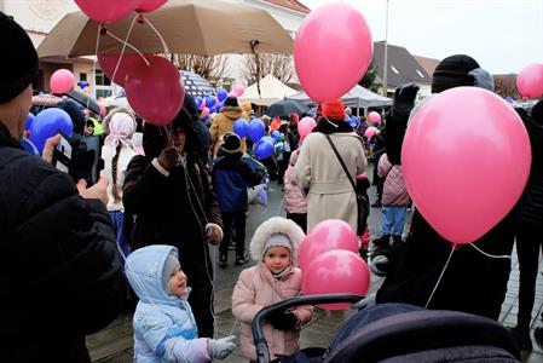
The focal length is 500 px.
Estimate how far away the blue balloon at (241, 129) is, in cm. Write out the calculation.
Endpoints: (241, 118), (241, 138)
Physical span ~ 33.5 cm
Apparent span = 138 - 118 = 20 px
Depth = focal length * physical span / apparent span = 500 * 33.5 / 20 = 837.5 cm
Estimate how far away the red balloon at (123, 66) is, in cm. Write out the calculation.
Endpoints: (98, 61), (147, 61)
Physical span ~ 29.3 cm
Apparent span = 147 - 98 = 49 px
Depth = focal length * physical span / apparent span = 500 * 29.3 / 49 = 299.0 cm
